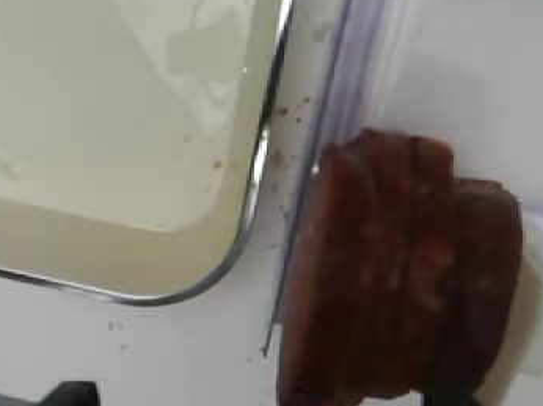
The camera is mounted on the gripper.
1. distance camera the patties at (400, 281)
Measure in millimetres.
147 mm
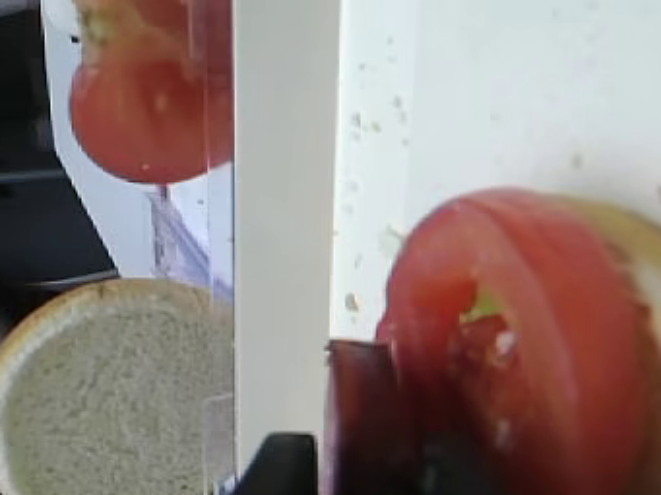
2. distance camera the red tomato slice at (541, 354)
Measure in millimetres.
118 mm
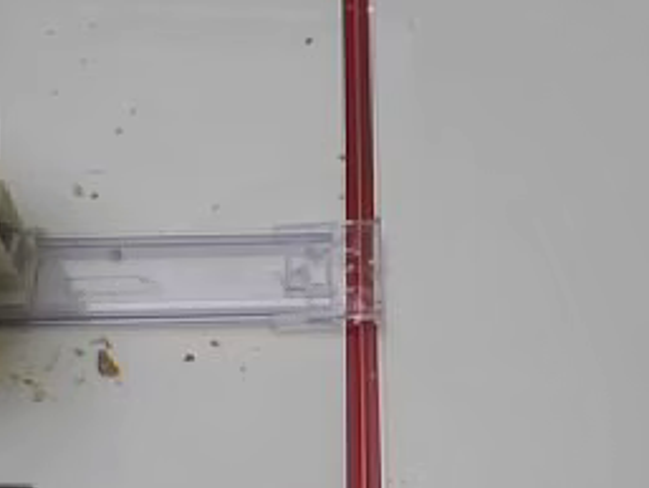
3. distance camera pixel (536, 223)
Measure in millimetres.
419 mm
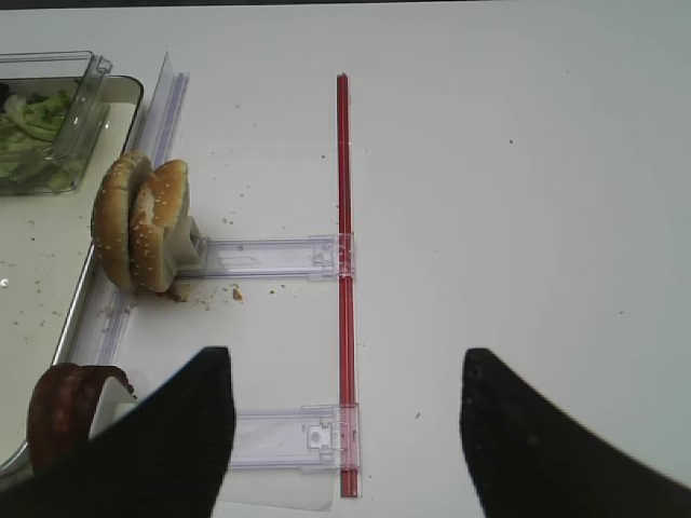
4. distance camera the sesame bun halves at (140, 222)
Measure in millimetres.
329 mm
